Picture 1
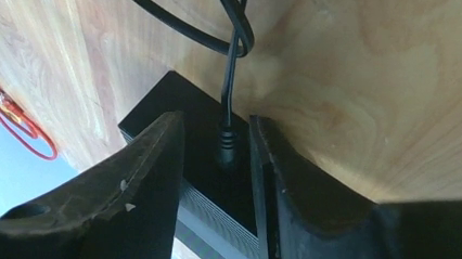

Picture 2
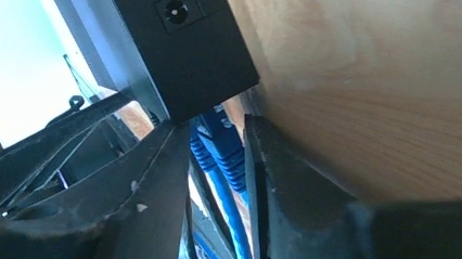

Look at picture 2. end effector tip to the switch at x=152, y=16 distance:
0.04 metres
